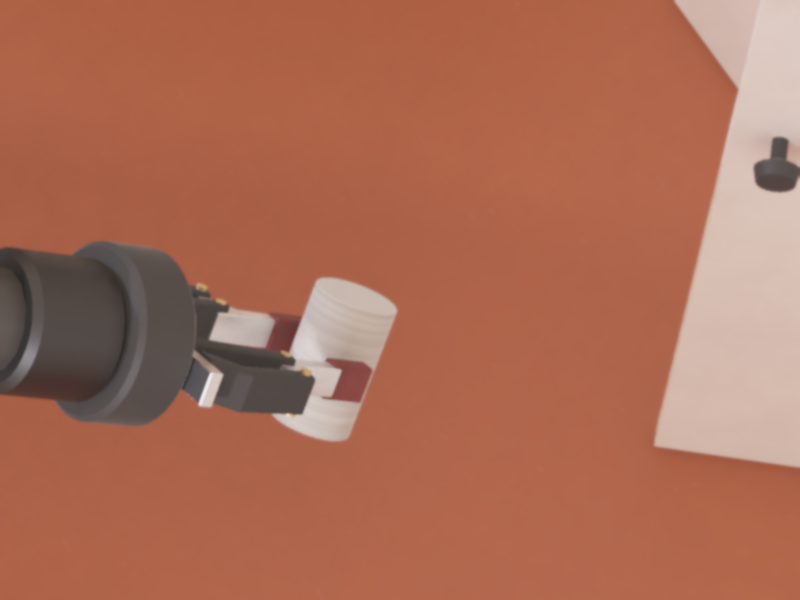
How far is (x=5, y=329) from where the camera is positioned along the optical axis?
114.7 centimetres

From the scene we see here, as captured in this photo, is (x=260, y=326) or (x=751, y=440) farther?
(x=751, y=440)

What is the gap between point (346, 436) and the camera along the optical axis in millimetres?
1278

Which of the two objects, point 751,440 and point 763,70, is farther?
point 751,440

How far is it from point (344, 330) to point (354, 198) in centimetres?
109.7

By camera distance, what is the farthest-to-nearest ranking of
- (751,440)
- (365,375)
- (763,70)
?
(751,440) > (763,70) > (365,375)

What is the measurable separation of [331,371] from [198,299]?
6.2cm

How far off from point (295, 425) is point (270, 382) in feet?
0.235

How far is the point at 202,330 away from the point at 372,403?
3.376 feet

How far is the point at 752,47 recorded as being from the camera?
5.587 ft

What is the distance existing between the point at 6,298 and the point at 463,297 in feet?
3.883

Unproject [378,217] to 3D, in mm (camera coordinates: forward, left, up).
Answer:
(2341, 16, 62)

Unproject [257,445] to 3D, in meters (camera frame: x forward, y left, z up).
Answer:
(2.267, 0.104, -0.106)

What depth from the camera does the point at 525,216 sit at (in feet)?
7.688

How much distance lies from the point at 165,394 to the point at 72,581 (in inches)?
41.75

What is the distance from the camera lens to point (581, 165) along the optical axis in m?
2.361

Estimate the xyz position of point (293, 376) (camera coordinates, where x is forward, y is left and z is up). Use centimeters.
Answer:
(120.7, 4.1, -3.0)

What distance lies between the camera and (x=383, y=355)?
7.535 ft

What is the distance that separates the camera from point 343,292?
4.154ft

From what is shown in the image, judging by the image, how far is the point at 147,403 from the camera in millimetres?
1185

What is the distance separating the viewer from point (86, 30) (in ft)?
7.881

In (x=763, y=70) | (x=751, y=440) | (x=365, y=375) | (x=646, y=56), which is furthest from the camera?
(x=646, y=56)

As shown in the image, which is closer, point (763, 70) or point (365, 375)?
point (365, 375)
